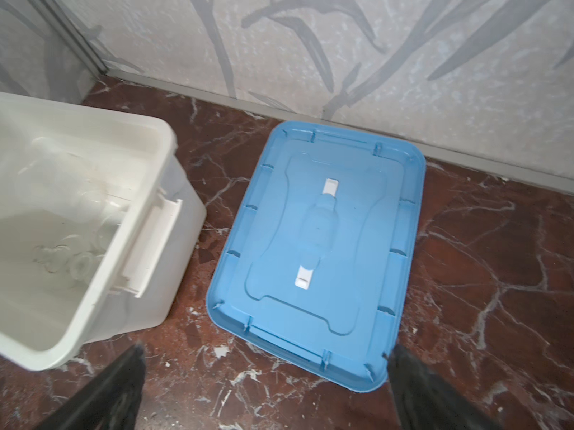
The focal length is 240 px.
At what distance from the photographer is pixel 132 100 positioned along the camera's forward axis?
511 millimetres

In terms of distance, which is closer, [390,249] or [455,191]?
[390,249]

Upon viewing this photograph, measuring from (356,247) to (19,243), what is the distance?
0.54 m

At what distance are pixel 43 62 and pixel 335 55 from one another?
628mm

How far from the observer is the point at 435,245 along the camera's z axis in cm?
35.6

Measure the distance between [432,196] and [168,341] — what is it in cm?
43.3

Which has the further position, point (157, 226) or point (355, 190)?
point (355, 190)

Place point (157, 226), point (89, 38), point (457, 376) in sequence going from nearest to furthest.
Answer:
1. point (157, 226)
2. point (457, 376)
3. point (89, 38)

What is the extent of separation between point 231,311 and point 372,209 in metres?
0.25

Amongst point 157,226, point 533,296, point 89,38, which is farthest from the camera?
point 89,38

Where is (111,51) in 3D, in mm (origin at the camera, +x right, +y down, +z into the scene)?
(-411, -357, 529)

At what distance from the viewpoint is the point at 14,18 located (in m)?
0.43

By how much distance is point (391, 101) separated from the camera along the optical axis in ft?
1.29

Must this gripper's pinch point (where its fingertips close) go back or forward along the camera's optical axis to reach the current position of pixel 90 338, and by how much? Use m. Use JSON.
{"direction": "forward", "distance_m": 0.114}

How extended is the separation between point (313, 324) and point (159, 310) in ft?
0.69

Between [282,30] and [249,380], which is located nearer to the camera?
[249,380]

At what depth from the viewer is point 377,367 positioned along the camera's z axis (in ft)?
1.00

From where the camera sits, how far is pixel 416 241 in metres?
0.36

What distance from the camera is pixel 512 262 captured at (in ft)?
1.12

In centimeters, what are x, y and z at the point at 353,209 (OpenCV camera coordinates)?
(9.8, -0.7, 37.7)

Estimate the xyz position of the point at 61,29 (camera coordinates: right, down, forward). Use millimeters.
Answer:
(-495, -383, 486)

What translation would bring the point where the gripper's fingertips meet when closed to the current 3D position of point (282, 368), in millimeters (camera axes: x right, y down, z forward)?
(3, 136, 220)

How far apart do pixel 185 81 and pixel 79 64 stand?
0.29 metres

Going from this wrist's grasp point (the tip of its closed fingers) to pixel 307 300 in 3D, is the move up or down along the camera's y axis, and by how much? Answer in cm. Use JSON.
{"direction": "down", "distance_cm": 5.8}

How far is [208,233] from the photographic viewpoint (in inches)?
15.11

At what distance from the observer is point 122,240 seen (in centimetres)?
20.2

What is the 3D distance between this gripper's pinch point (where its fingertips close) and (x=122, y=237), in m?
0.18
